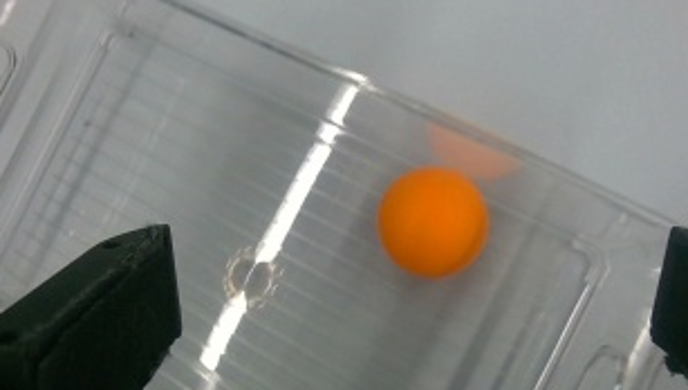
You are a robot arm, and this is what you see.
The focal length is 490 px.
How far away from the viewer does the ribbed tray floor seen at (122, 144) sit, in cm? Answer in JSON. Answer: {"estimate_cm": 25.0}
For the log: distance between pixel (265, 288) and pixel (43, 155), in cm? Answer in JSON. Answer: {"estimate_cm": 14.2}
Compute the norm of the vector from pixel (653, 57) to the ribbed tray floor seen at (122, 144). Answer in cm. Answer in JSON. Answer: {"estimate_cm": 24.6}
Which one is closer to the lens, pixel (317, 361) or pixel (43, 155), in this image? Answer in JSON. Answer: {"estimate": "pixel (317, 361)"}
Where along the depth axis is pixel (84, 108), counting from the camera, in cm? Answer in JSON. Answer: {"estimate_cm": 25.9}
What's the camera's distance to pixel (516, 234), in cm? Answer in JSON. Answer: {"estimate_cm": 19.8}
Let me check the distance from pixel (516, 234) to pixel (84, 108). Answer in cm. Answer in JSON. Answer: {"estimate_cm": 22.3}
